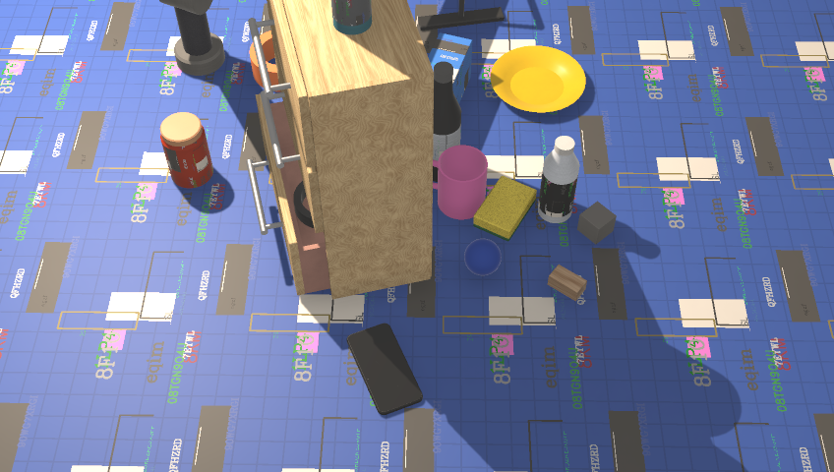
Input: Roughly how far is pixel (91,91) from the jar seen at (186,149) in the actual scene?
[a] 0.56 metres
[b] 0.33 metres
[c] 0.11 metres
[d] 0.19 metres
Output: b
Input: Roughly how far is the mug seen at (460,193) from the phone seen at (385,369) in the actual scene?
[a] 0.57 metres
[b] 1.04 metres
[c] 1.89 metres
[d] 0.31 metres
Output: d
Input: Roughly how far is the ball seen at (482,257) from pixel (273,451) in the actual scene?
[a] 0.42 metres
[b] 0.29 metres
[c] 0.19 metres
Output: a
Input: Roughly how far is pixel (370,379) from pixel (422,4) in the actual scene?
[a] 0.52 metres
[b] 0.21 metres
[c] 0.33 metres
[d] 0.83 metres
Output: d
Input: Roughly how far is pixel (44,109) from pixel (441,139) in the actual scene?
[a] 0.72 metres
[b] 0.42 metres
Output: a
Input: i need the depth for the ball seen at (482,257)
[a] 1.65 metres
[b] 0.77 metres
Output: a
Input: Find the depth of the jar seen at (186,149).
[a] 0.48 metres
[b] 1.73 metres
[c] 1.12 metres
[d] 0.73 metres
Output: b
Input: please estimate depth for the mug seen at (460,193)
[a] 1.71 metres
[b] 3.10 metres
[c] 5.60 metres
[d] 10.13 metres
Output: a
